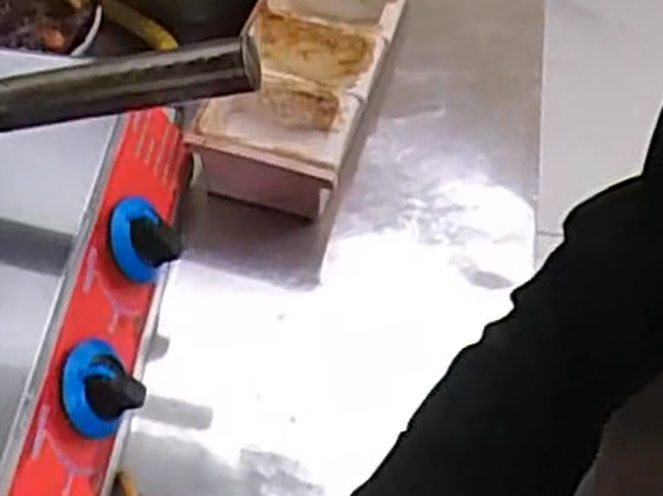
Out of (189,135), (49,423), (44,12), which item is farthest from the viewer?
(44,12)

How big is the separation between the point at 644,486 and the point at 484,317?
20.24 inches

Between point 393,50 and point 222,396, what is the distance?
32.3cm

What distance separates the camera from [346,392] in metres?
0.797

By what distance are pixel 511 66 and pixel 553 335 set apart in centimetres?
49.6

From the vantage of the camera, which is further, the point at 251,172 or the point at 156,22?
the point at 156,22

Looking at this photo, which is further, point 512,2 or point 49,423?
point 512,2

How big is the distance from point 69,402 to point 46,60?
0.232 meters

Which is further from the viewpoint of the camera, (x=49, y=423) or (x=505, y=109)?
(x=505, y=109)

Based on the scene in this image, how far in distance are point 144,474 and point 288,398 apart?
197 millimetres

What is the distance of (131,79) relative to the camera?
0.505 meters

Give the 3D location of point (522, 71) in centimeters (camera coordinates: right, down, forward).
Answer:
(17.1, -15.8, 85.7)

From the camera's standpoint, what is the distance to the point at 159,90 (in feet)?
1.660

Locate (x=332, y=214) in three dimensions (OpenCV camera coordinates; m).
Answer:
(0.001, -0.025, 0.728)

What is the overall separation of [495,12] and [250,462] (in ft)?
1.596

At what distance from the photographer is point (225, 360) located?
2.518 ft

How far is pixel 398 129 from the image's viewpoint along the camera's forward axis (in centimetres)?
78.9

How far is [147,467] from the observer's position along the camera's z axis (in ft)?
2.031

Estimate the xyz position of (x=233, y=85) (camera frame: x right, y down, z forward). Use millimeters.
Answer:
(-50, -84, 492)

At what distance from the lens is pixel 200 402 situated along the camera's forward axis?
0.776 m

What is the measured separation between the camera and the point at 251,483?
62.1 centimetres

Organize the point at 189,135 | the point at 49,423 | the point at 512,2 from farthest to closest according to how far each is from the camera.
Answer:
the point at 512,2, the point at 189,135, the point at 49,423

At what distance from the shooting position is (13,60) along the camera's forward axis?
65.4 cm
